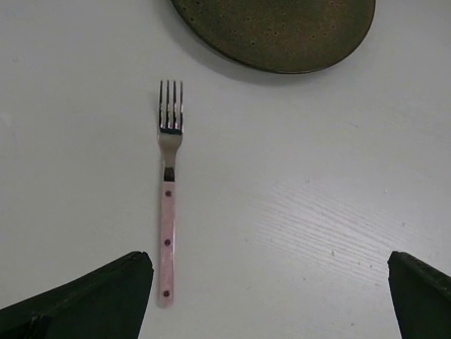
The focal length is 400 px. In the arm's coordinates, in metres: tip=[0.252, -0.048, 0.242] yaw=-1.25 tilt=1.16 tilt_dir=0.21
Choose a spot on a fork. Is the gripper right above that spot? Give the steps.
Fork: at (170, 110)
Spot straight below the gripper: (219, 297)
Gap right in the image ≈ -0.055 m
Gap up in the image ≈ 0.181 m
Image right, in the arm's axes = (cos(yaw), sin(yaw)) = (cos(-1.25), sin(-1.25)) = (0.315, -0.949)
Image up, in the arm's axes = (-sin(yaw), cos(yaw)) = (0.949, 0.315)
Move = gap right × image right + gap up × image up = -0.055 × (0.315, -0.949) + 0.181 × (0.949, 0.315) = (0.154, 0.109) m
Target = tip + move = (0.252, -0.048) + (0.154, 0.109) = (0.406, 0.061) m
Length of the move = √(0.154² + 0.109²) = 0.189 m
Lined up (within 0.02 m)? 0.189 ≥ 0.02, so no
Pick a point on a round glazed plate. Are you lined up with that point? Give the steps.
Round glazed plate: at (272, 18)
Spot straight below the gripper: (219, 297)
Gap right in the image ≈ 0.046 m
Gap up in the image ≈ 0.302 m
Image right, in the arm's axes = (cos(yaw), sin(yaw)) = (cos(-1.25), sin(-1.25)) = (0.315, -0.949)
Image up, in the arm's axes = (-sin(yaw), cos(yaw)) = (0.949, 0.315)
Move = gap right × image right + gap up × image up = 0.046 × (0.315, -0.949) + 0.302 × (0.949, 0.315) = (0.301, 0.051) m
Target = tip + move = (0.252, -0.048) + (0.301, 0.051) = (0.553, 0.003) m
Length of the move = √(0.301² + 0.051²) = 0.305 m
Lined up (within 0.02 m)? 0.305 ≥ 0.02, so no
